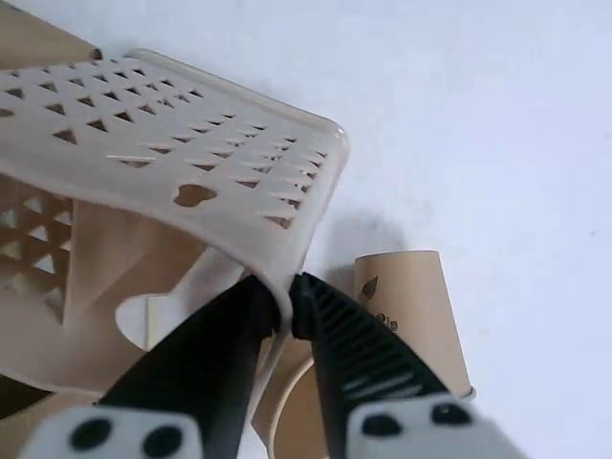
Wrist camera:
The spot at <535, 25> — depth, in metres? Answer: It's roughly 0.338m from the lens.
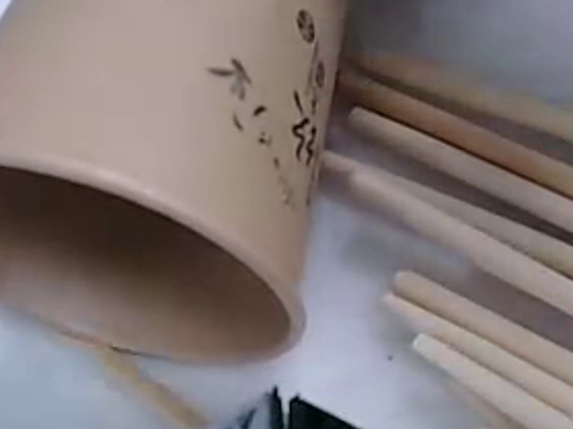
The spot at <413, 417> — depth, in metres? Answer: It's roughly 0.159m from the lens.
